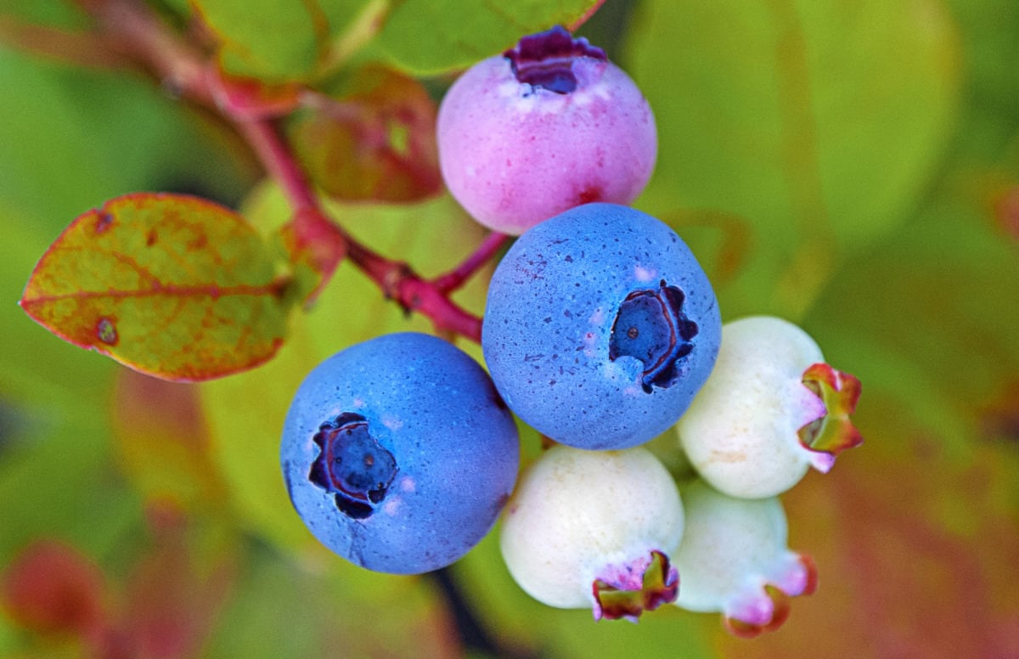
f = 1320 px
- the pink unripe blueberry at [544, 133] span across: 0.012 metres.
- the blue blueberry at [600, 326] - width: 0.012 metres.
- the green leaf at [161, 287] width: 0.011 metres.
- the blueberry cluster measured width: 0.030 metres.
